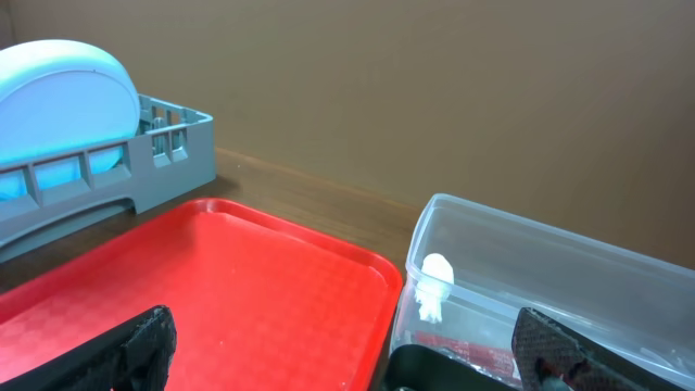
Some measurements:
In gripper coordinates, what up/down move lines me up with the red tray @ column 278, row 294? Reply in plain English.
It's 0.174m down in the gripper's frame.
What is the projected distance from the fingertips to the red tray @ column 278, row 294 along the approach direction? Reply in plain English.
About 0.215m, forward only.
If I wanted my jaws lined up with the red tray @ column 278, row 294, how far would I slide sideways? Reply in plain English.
I'd say 0.069m to the left.
